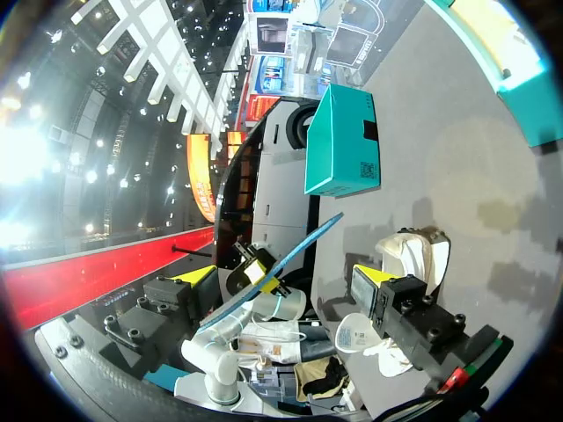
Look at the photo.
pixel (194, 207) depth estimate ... 607 centimeters
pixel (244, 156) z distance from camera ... 276 centimeters
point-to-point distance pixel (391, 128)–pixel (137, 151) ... 621 centimeters
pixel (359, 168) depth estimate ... 44 centimeters
